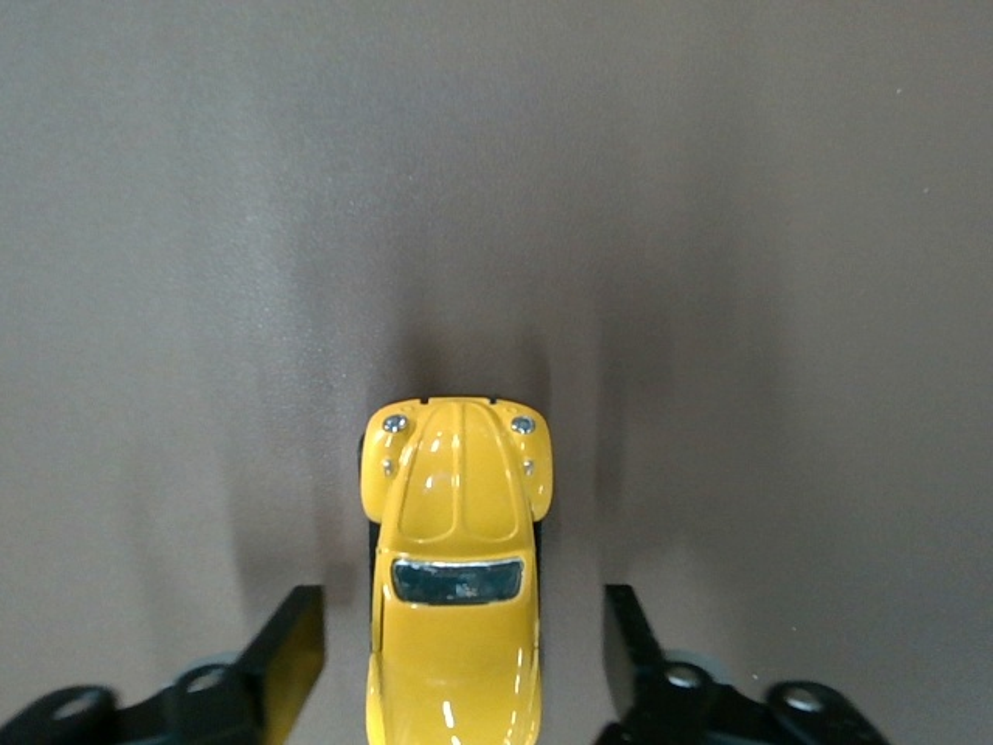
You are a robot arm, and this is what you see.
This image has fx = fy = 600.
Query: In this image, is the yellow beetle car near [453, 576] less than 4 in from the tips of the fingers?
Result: yes
